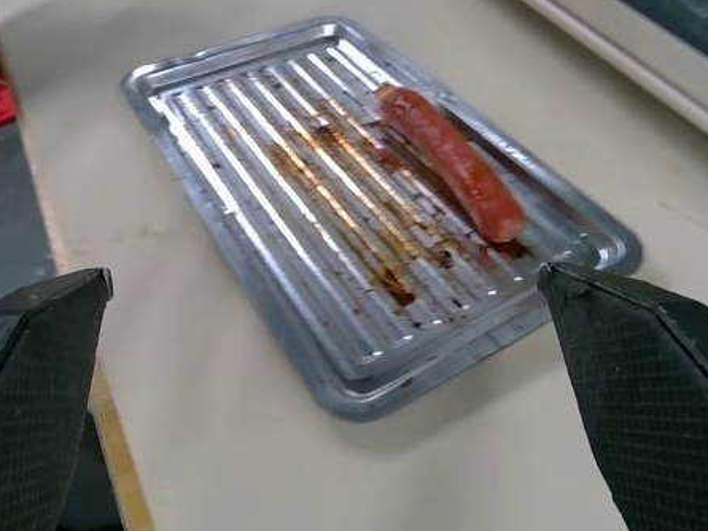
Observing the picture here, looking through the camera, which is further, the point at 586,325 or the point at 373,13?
the point at 373,13

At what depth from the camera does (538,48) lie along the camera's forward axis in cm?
37.9

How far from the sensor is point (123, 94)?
1.109 feet

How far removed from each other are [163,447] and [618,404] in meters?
0.166

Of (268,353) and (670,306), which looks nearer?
(670,306)

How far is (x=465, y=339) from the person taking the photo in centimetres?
23.1

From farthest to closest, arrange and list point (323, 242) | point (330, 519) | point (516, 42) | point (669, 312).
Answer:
point (516, 42)
point (323, 242)
point (330, 519)
point (669, 312)

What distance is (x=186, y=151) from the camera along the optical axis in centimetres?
29.9

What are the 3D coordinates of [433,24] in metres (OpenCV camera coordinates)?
(0.051, -0.154, 0.399)

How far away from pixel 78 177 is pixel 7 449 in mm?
258

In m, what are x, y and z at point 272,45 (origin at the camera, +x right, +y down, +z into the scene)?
(-0.048, -0.129, 0.359)

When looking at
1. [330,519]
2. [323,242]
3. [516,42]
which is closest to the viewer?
[330,519]

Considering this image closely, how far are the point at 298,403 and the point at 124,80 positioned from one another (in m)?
0.218

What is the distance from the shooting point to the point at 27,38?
1.263 ft

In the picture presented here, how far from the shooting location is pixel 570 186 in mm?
279

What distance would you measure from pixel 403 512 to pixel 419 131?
0.165 m

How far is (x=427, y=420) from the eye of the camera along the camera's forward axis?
0.707ft

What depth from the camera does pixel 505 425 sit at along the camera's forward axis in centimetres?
21.3

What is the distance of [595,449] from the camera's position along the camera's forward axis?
0.093m

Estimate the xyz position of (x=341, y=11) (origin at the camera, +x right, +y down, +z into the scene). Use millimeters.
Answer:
(-8, -166, 403)

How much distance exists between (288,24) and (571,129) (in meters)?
0.176

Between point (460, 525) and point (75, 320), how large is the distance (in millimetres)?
146

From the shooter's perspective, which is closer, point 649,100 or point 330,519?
point 330,519
